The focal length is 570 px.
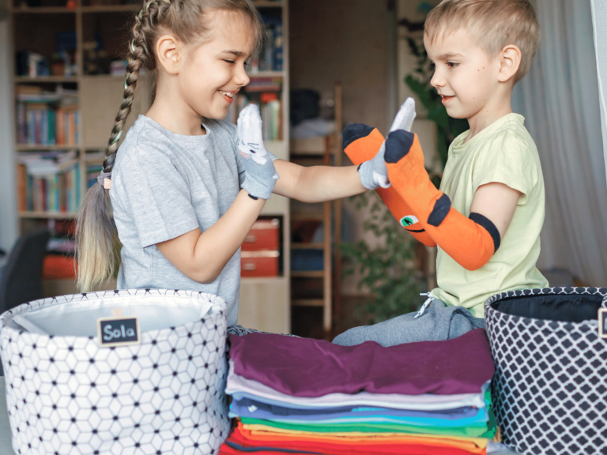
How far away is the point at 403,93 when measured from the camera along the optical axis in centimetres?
370

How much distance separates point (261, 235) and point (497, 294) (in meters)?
2.71

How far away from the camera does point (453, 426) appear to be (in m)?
0.64

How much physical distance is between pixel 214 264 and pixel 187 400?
265 millimetres

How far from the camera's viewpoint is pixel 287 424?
2.20 feet

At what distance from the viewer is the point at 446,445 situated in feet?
2.10

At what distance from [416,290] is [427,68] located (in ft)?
4.20

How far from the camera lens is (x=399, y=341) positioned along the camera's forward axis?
873 mm

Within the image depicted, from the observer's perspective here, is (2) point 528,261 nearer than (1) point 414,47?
Yes

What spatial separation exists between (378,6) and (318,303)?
245 centimetres

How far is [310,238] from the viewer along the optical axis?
12.8 feet

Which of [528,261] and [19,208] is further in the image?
[19,208]

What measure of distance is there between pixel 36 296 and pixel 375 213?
261cm

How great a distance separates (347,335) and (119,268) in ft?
1.44

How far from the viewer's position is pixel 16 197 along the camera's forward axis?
374cm

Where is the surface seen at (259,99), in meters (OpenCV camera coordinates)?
(-0.26, -0.78, 3.49)

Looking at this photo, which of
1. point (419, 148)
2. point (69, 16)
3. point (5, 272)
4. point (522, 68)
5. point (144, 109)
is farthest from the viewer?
point (69, 16)

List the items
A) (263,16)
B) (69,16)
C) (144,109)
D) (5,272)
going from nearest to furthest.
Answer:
(144,109), (5,272), (263,16), (69,16)

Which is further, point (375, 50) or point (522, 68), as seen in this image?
point (375, 50)

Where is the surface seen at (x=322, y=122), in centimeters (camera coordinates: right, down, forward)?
(13, -71, 386)

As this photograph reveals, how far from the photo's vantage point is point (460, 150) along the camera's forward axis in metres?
1.00

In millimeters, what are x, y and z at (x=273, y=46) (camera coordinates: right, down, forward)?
(-172, -1065, 3369)

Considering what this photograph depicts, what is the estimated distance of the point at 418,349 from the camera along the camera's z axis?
0.73 meters
